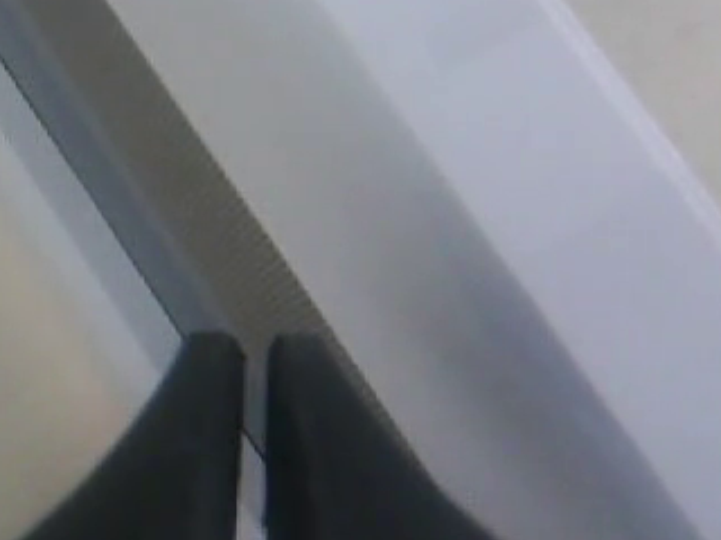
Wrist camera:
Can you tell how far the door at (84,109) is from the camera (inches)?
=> 11.5 inches.
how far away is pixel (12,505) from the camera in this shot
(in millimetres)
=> 342 millimetres.
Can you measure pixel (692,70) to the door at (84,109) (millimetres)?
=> 273 millimetres.
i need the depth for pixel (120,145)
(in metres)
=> 0.288 metres.
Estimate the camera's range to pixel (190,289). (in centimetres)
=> 29.5 centimetres.
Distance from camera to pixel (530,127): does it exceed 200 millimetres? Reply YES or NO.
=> NO.
